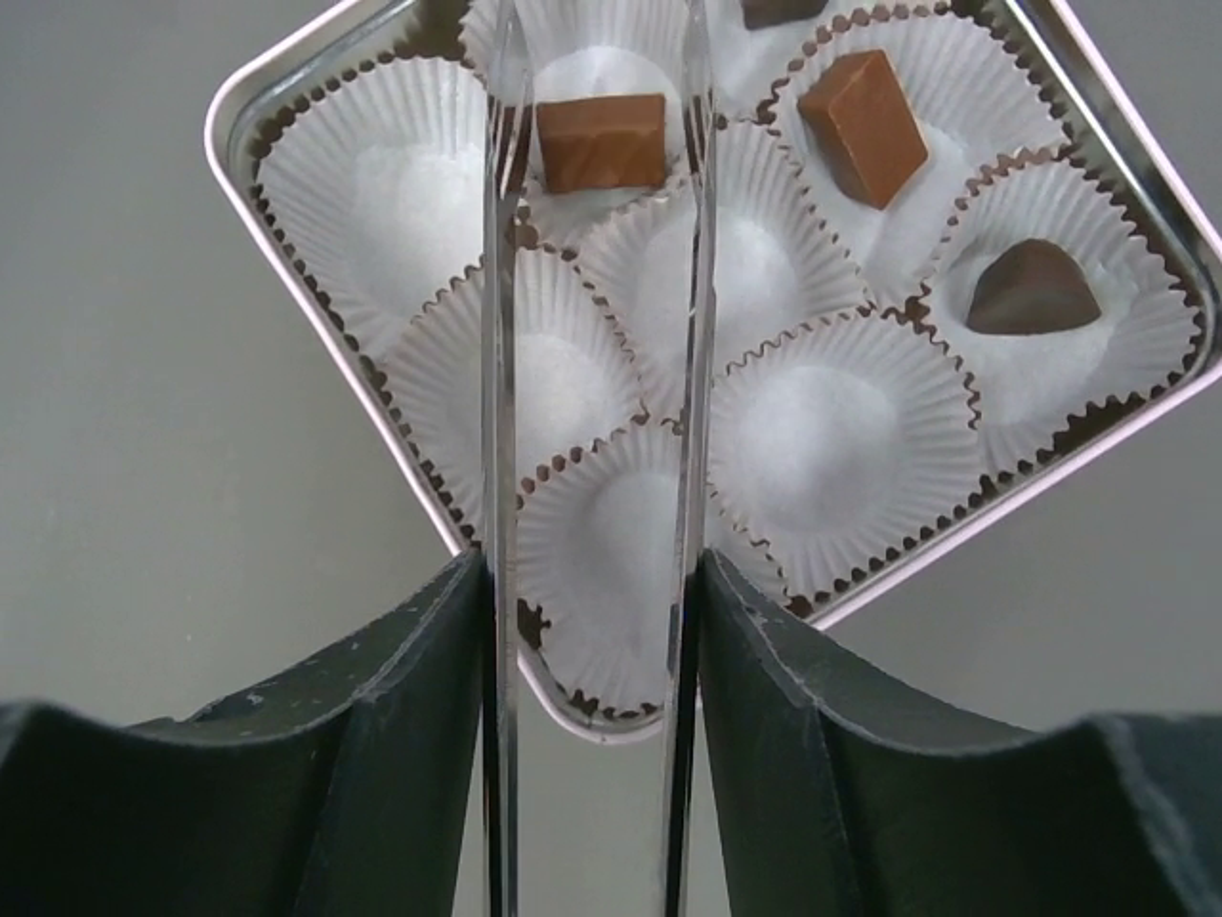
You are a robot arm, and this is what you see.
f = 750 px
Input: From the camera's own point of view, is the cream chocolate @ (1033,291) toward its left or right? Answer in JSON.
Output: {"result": "right"}
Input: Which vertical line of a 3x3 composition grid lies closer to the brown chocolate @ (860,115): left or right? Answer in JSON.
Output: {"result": "right"}
